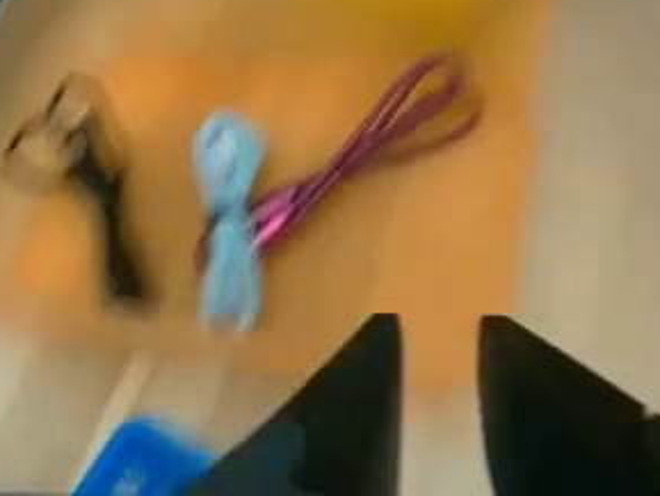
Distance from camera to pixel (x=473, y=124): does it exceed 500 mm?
No.
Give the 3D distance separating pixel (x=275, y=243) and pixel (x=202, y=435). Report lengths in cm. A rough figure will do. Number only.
9
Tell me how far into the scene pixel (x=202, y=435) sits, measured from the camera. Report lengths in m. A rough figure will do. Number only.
0.30
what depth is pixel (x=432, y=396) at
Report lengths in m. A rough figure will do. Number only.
0.29
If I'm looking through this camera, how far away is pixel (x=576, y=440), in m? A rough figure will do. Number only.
0.07
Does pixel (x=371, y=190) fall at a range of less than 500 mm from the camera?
Yes.
